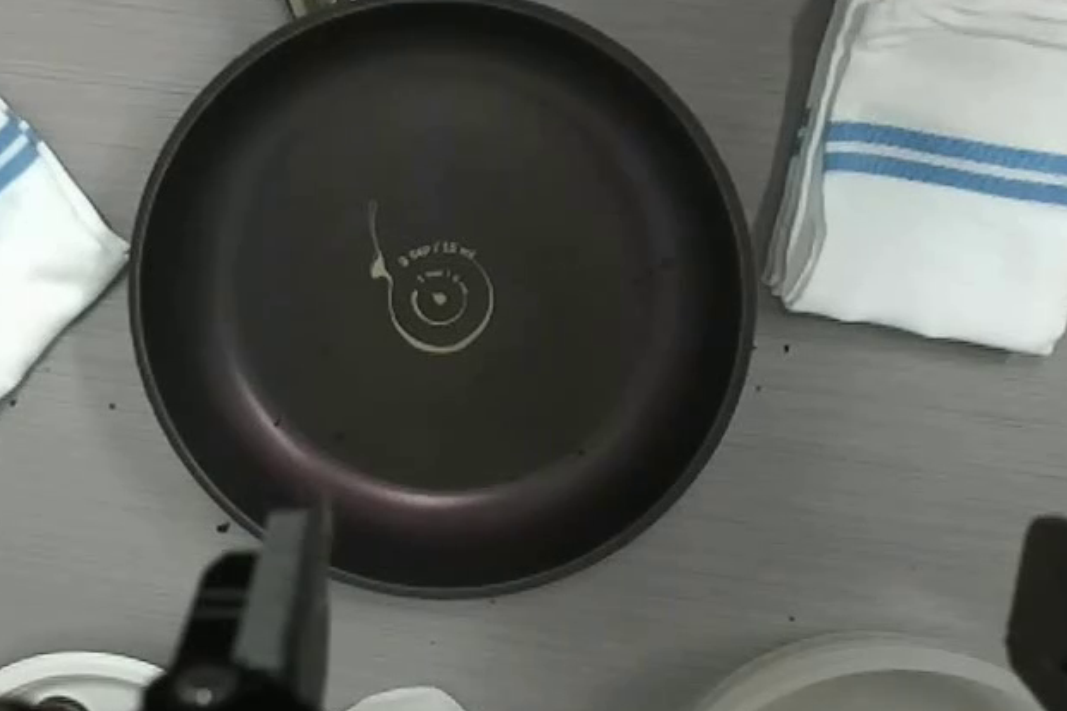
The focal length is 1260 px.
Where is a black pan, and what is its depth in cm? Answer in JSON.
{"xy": [447, 306], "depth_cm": 67.1}
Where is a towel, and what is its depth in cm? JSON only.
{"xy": [981, 83], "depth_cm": 60.1}
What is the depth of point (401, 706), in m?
0.75
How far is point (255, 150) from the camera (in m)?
0.65
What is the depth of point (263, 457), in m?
0.69
